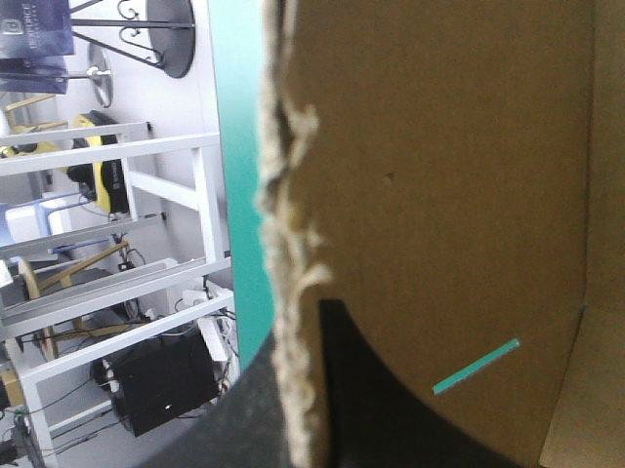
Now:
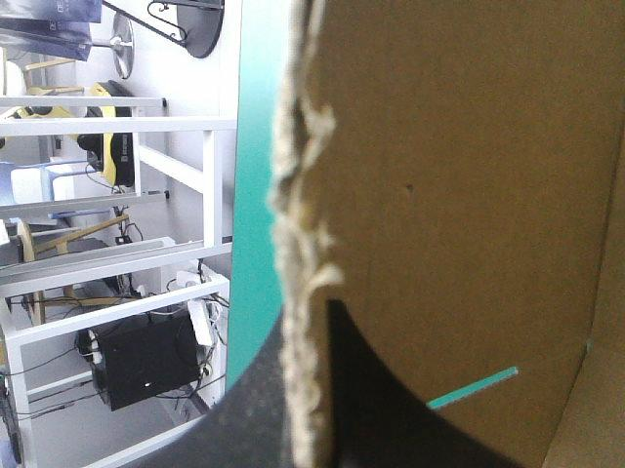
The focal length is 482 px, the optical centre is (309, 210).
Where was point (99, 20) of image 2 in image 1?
[72, 53]
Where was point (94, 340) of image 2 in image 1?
[109, 369]
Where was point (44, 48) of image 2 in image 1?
[22, 86]
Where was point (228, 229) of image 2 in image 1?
[227, 242]
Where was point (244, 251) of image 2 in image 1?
[242, 260]
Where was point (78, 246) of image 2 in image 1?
[82, 277]
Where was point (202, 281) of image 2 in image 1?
[209, 297]
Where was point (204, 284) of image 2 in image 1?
[211, 300]
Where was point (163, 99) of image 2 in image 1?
[147, 123]
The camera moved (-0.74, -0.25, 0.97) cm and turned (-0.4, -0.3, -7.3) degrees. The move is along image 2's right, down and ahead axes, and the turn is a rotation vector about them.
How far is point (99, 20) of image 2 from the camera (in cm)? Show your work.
Same point in image 1: (72, 53)
Lens distortion: small
With the camera's turn undone = (72, 53) rotated by (0.4, 0.3, 7.3) degrees = (97, 21)
Shift in x = 97 - 99 = -2 px, too small to triangulate
Estimated depth ≈ 200.8 cm
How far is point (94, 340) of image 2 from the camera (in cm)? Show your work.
Same point in image 1: (109, 369)
Lens distortion: small
With the camera's turn undone = (109, 369) rotated by (0.4, 0.3, 7.3) degrees = (94, 339)
Shift in y = 339 - 340 = -1 px, too small to triangulate
Estimated depth ≈ 197.9 cm
